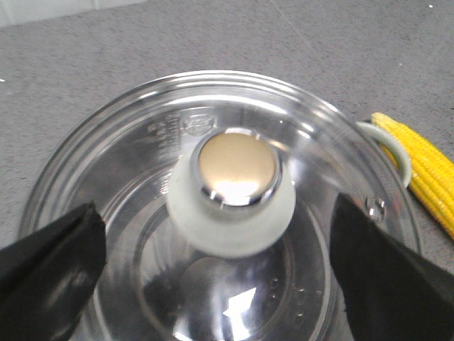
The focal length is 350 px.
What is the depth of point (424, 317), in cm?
6.6
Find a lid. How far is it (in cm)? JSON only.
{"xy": [163, 289], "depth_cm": 28.7}
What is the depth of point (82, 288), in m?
0.088
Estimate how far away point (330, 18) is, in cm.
57.4
